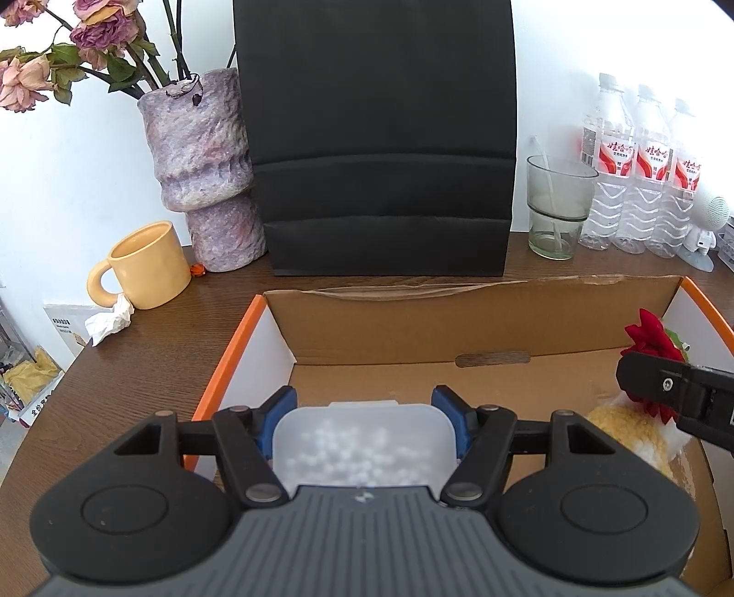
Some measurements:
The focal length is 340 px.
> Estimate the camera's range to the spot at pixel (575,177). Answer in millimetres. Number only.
288
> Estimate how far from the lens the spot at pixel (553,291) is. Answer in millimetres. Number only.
205
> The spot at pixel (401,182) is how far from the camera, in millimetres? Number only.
304
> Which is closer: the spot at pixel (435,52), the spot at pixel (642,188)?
spot at pixel (435,52)
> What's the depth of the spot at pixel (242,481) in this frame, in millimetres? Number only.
62
